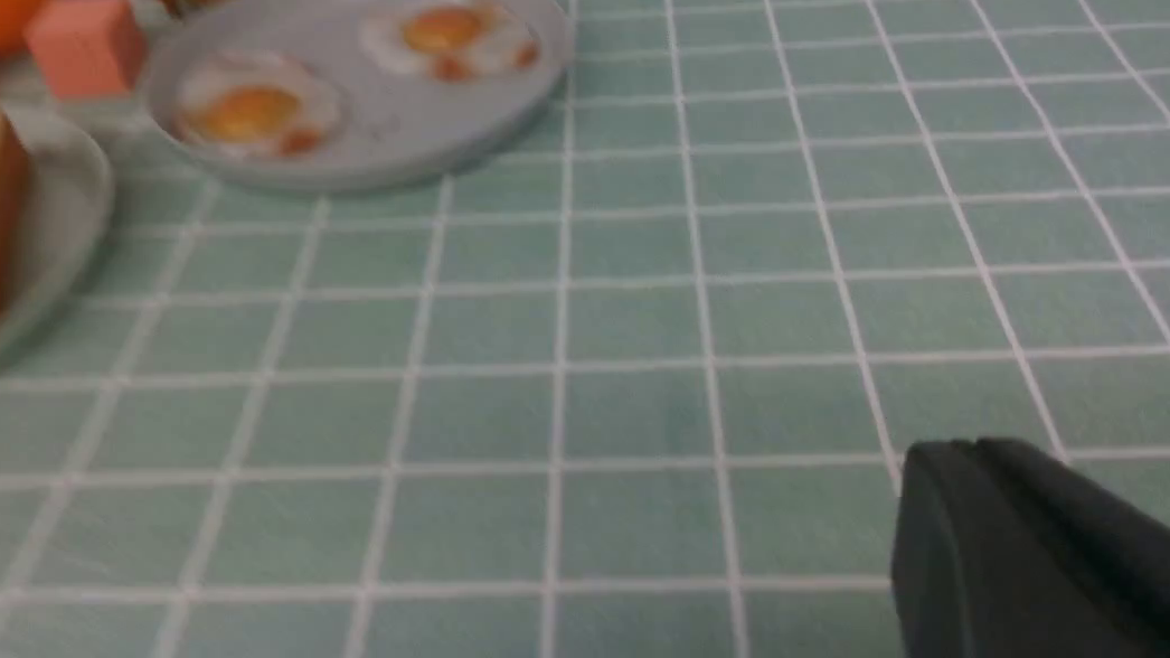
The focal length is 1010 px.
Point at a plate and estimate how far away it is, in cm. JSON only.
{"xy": [425, 124], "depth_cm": 43.6}
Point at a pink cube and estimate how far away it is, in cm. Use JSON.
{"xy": [82, 35], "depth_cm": 45.6}
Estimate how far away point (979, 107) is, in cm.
42.5
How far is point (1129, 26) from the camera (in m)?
0.466
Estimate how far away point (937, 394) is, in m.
0.309
